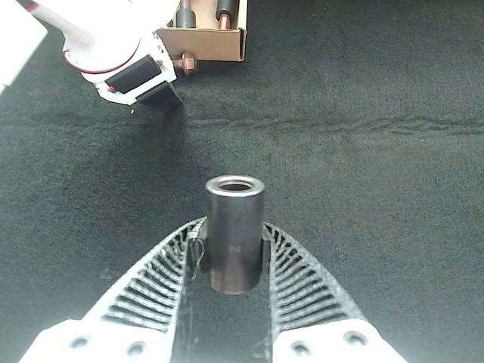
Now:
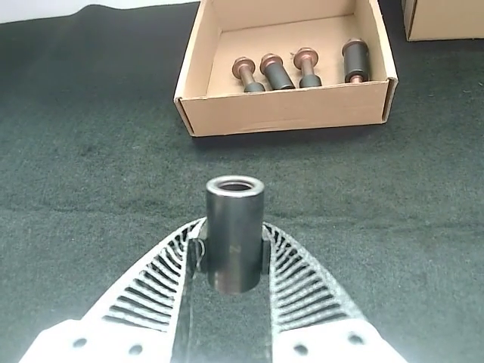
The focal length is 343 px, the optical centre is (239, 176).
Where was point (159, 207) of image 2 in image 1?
[71, 118]
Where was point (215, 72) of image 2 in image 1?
out of view
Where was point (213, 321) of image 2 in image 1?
[130, 199]
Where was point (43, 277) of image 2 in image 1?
out of view
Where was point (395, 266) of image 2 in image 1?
[253, 151]
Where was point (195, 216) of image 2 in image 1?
[104, 124]
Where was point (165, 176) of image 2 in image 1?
[70, 90]
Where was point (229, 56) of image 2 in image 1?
out of view
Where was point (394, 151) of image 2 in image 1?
[258, 66]
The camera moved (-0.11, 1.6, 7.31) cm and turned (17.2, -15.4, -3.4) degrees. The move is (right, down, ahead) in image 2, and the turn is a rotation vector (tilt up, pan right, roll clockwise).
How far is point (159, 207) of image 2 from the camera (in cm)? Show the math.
Same point in image 1: (71, 118)
Lens distortion: small
Corrected for the turn = (71, 118) rotated by (-17.2, 15.4, 3.4) degrees = (176, 216)
Disparity in x = 176 - 159 = 17 px
Pixels from centre = 176 - 239 = -63 px
Depth = (focal length × move right - pixels from centre × move ahead) / disparity = (343 × (-0.11) - (-63) × 7.31) / 17 = (-37.73 - (-460.53)) / 17 = 422.8 / 17 = 24.9 cm
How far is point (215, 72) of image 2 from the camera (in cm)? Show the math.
Same point in image 1: out of view, so can't triangulate
Estimated depth ≈ 31.9 cm
